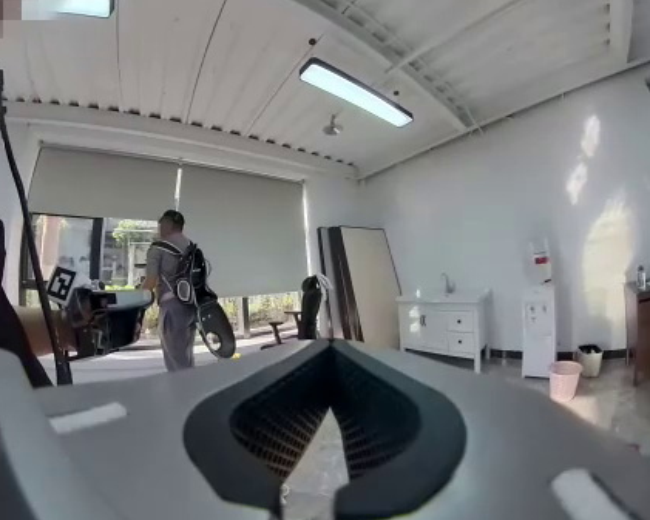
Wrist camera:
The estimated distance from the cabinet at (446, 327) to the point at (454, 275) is 2.4 ft.
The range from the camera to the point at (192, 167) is 8.6 ft.
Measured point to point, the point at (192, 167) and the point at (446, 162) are 11.0 ft apart.
